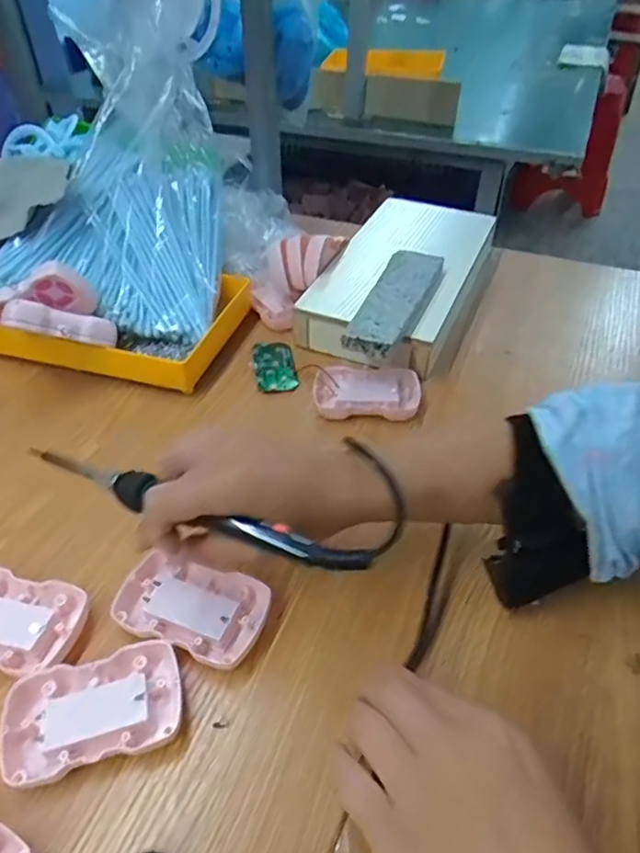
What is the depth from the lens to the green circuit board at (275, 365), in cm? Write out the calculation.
Opposite edges: (275, 342), (275, 393)
Real size parallel to the image plane ≈ 4.8 cm
Size in pixels = 393 - 342 = 51 px
Focal length ≈ 560 px
Distance from the camera = focal length × real size / size in pixels = 560 × 4.8 / 51 = 52.7 cm
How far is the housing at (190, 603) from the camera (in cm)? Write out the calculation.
Opposite edges: (126, 578), (260, 633)
Real size parallel to the image plane ≈ 8.8 cm
Size in pixels = √((260 - 126)² + (633 - 578)²) = 145 px
Distance from the camera = focal length × real size / size in pixels = 560 × 8.8 / 145 = 34.0 cm
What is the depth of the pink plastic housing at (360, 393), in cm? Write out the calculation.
Opposite edges: (312, 391), (422, 395)
Real size parallel to the image plane ≈ 9.5 cm
Size in pixels = √((422 - 312)² + (395 - 391)²) = 110 px
Distance from the camera = focal length × real size / size in pixels = 560 × 9.5 / 110 = 48.4 cm
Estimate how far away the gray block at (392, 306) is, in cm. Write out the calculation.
Opposite edges: (437, 256), (370, 361)
Real size parallel to the image plane ≈ 11.2 cm
Size in pixels = √((437 - 370)² + (361 - 256)²) = 125 px
Distance from the camera = focal length × real size / size in pixels = 560 × 11.2 / 125 = 50.2 cm
